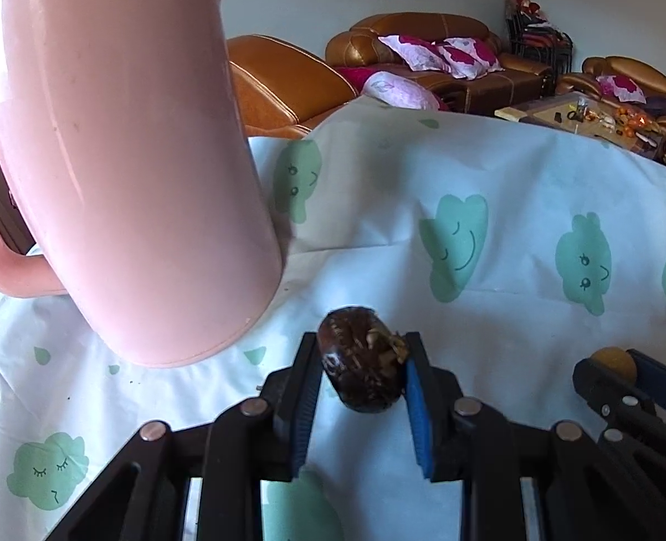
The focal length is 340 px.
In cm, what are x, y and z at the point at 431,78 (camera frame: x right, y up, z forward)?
(56.4, 113.5, 170.9)

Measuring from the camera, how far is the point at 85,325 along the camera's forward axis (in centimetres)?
18.3

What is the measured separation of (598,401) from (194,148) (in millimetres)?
199

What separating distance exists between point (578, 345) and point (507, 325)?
45 millimetres

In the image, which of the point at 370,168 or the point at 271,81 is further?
the point at 271,81

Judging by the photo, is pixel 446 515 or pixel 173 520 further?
pixel 446 515

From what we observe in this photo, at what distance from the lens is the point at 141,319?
14.6 cm

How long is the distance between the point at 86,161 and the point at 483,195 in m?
0.198

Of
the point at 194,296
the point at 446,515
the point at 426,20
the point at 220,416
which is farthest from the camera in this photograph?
the point at 426,20

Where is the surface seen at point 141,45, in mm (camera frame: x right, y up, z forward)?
(-69, 76, 85)

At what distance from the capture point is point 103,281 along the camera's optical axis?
131mm

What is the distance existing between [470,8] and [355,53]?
194.8 centimetres

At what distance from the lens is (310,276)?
19.6 centimetres

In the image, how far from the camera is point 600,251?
0.168 m

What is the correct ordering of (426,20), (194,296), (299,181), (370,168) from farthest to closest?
(426,20), (299,181), (370,168), (194,296)

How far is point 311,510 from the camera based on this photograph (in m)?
0.102

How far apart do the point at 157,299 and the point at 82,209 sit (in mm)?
55

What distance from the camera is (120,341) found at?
0.513 feet

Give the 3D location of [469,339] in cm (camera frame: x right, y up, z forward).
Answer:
(6.8, -3.5, 15.9)

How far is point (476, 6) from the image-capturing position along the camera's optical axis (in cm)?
259.2

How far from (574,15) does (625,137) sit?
2.854 m

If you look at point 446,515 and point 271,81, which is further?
point 271,81

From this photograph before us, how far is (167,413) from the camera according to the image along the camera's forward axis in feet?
0.474
